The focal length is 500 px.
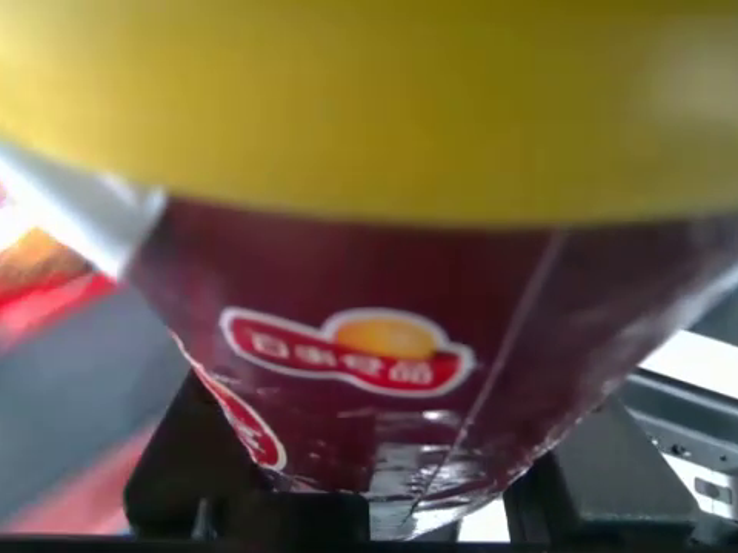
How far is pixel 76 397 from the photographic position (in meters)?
0.26

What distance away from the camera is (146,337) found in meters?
0.28

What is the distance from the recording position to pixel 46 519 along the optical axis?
0.23 metres

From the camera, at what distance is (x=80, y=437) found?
0.817 ft

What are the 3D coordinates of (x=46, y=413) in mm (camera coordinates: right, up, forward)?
(-168, -72, 249)

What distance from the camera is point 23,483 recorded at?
23.3 centimetres

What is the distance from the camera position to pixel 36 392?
25.4cm

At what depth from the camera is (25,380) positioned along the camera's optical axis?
25.6 centimetres

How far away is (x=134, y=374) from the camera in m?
0.27

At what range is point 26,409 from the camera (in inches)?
9.77
